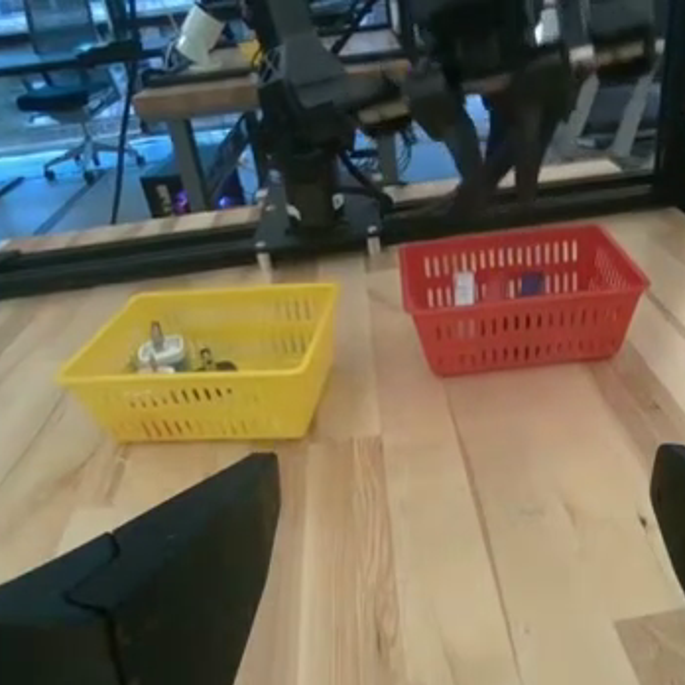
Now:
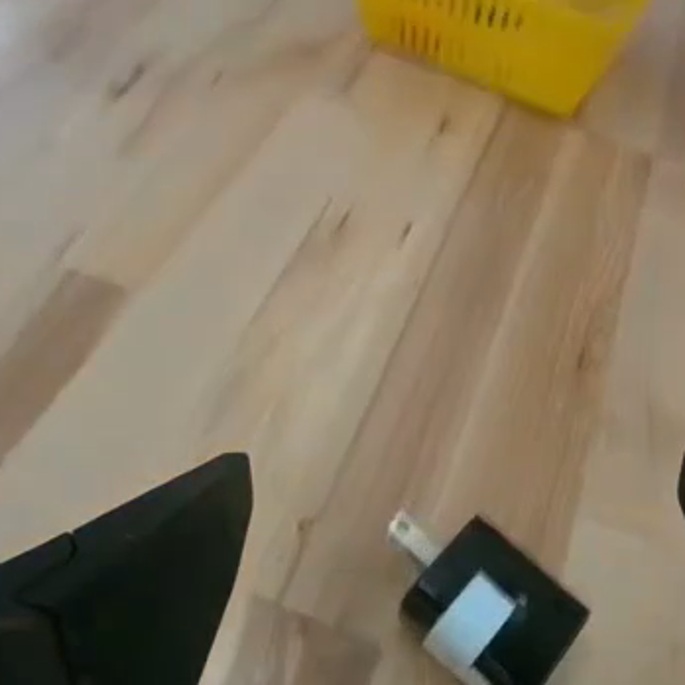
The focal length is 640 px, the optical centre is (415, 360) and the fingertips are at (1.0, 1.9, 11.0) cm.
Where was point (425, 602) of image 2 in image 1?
out of view
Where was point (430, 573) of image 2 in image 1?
out of view
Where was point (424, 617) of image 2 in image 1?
out of view
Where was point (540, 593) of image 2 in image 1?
out of view
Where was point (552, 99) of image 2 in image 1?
[286, 430]
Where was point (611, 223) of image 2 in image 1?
[366, 507]
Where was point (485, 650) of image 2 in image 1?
out of view
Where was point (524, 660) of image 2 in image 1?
out of view
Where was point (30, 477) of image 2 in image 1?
out of view
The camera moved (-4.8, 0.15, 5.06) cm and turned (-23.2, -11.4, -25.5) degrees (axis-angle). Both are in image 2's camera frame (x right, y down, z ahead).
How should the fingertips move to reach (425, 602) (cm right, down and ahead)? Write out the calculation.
In image 1: out of view, so can't triangulate
Estimated depth ~ 15.9 cm
Right of the camera = (x - centre x) * depth / focal length = (425 - 415) * 15.9 / 640 = 0.2 cm
Down from the camera = (y - centre y) * depth / focal length = (602 - 360) * 15.9 / 640 = 6.0 cm
From the fingertips = (right, down, depth) - fingertips = (0.2, 6.0, 15.9) - (1.0, 1.9, 11.0) = (-0.8, 4.1, 4.9) cm
Would the fingertips close on that exact spot? no
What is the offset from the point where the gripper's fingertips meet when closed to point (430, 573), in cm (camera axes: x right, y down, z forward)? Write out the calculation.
In image 1: out of view, so can't triangulate
Estimated depth ~ 15.9 cm
Right of the camera = (x - centre x) * depth / focal length = (430 - 415) * 15.9 / 640 = 0.4 cm
Down from the camera = (y - centre y) * depth / focal length = (573 - 360) * 15.9 / 640 = 5.3 cm
From the fingertips = (right, down, depth) - fingertips = (0.4, 5.3, 15.9) - (1.0, 1.9, 11.0) = (-0.6, 3.4, 4.9) cm
Would the fingertips close on that exact spot? no
